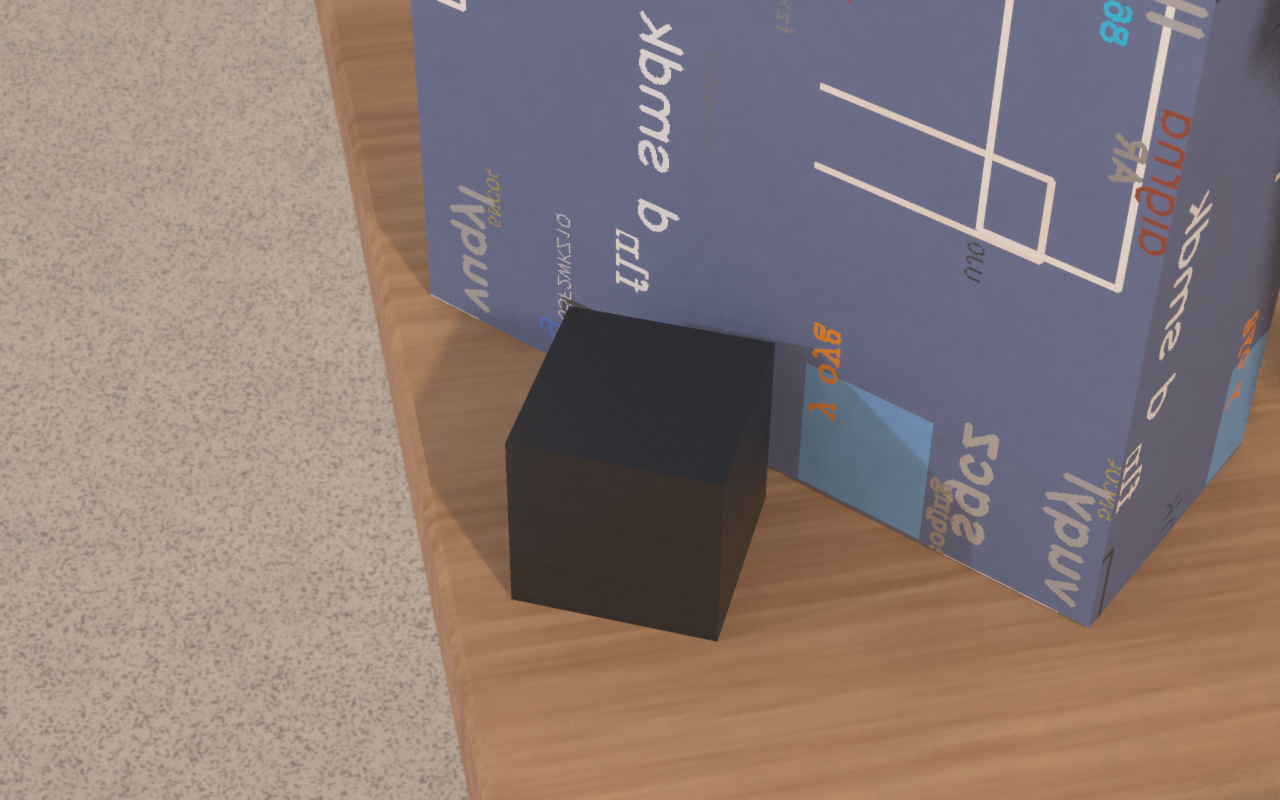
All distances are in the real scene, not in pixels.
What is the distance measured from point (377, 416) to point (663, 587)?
4.621 ft

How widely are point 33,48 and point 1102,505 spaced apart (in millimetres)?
1945

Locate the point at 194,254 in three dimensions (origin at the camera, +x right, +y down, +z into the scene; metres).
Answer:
(-0.380, -0.124, 1.953)

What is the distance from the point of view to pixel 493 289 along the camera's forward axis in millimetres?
471

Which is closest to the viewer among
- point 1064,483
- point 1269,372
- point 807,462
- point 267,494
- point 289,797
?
point 1064,483

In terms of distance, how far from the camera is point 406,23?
22.31 inches

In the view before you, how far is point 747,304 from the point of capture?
425 millimetres

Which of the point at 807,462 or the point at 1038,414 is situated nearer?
the point at 1038,414

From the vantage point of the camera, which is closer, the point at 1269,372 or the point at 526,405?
the point at 526,405

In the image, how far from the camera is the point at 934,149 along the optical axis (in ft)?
1.233

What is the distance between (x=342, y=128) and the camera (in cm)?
56.3

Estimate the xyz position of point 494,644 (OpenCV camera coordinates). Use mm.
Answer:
(-26, 44, 412)

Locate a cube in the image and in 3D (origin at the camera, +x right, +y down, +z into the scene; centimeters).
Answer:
[639, 471], at (0.0, 1.2, 39.0)

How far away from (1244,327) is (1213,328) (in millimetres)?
20

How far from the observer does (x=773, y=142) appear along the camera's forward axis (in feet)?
1.305

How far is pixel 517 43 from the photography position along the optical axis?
0.425m

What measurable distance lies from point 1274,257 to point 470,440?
0.515ft

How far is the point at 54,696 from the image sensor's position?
158.0cm
